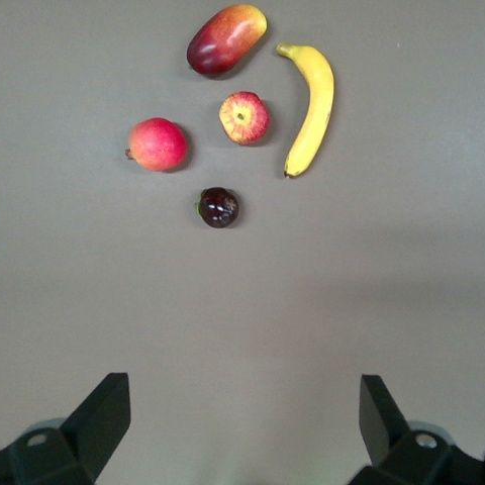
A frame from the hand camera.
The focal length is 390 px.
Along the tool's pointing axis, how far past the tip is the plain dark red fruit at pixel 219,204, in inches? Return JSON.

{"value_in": 16.3}

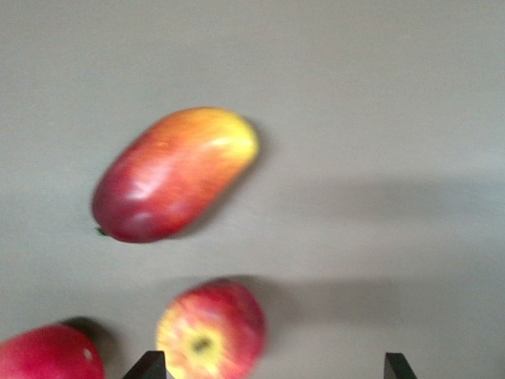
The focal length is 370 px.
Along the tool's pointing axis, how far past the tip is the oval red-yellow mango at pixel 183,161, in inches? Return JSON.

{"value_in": 3.0}

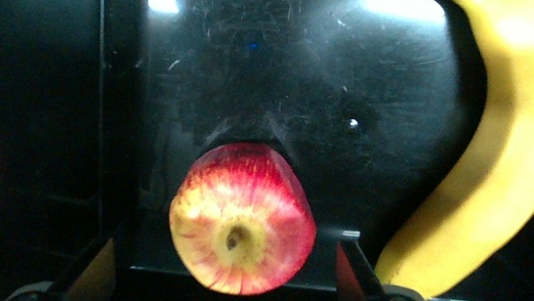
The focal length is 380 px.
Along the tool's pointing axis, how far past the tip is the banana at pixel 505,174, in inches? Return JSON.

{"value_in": 0.7}

